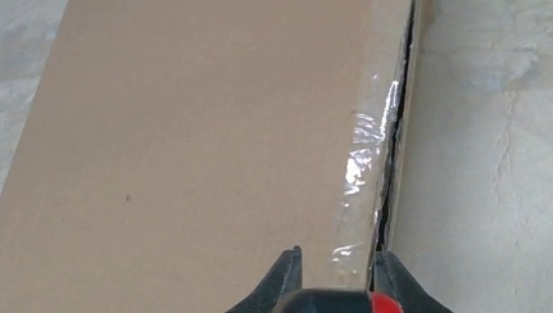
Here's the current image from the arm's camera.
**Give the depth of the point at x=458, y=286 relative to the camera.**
About 0.273m.

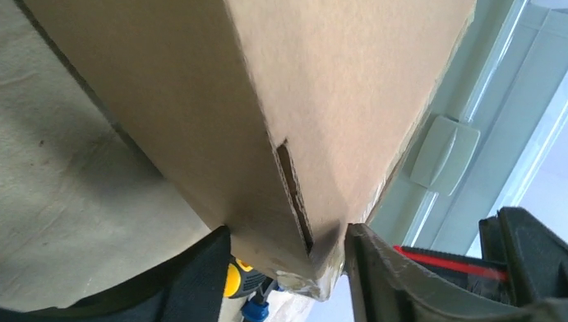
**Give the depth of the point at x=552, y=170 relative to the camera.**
About 0.797m.

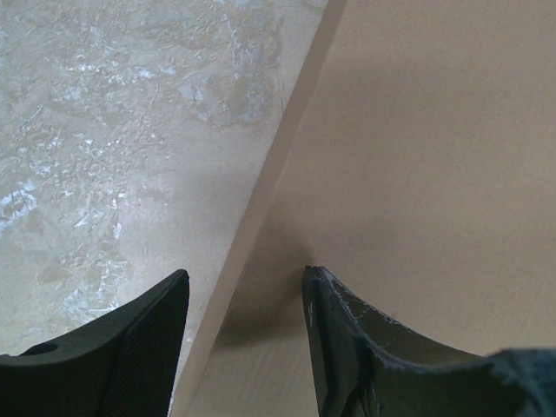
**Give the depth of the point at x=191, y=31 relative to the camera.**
About 0.194m.

